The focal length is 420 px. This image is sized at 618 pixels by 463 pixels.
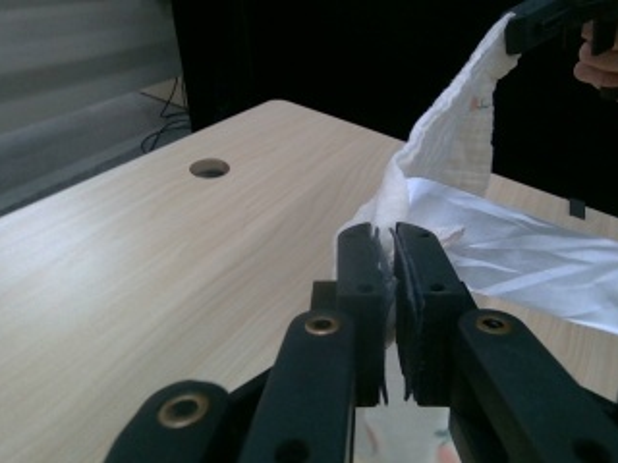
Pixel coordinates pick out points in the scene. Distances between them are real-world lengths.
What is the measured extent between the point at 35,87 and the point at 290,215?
1314mm

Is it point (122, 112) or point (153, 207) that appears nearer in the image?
point (153, 207)

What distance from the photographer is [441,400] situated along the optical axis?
0.078 metres

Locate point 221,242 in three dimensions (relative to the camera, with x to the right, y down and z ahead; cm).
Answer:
(-8.9, 1.1, 44.0)

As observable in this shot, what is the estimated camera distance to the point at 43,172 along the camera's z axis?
1.640m

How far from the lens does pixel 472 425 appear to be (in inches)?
2.64

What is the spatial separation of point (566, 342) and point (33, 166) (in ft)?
6.019

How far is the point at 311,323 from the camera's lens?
0.241ft

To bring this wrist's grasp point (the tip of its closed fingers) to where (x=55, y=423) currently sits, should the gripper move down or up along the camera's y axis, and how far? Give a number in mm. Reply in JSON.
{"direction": "down", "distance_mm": 119}

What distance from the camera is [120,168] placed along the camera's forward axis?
0.534 metres

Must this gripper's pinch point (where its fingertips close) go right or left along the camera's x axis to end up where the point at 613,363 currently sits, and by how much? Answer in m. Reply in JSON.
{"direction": "right", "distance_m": 0.247}

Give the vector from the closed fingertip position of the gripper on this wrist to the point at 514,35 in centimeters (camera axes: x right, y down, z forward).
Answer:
(11.0, -13.1, 14.0)

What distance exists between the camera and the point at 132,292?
38.1 centimetres

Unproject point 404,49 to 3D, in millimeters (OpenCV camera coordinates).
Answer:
(235, -447, 1008)

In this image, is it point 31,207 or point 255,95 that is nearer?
point 31,207

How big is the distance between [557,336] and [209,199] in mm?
389

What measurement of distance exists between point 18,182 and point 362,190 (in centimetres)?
152.8

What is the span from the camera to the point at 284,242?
446 mm

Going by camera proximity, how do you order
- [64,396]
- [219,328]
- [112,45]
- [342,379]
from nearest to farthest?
[342,379]
[64,396]
[219,328]
[112,45]

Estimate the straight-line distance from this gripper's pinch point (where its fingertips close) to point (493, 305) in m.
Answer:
0.328

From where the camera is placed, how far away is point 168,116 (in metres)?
2.067

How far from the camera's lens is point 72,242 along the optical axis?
42.7 cm

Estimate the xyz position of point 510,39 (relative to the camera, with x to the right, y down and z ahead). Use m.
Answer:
(0.128, -0.122, 0.254)

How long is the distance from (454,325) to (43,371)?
340mm

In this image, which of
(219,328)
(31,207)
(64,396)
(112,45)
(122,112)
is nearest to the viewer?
(64,396)

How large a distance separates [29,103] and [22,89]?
0.047 meters

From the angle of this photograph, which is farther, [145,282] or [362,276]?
[145,282]
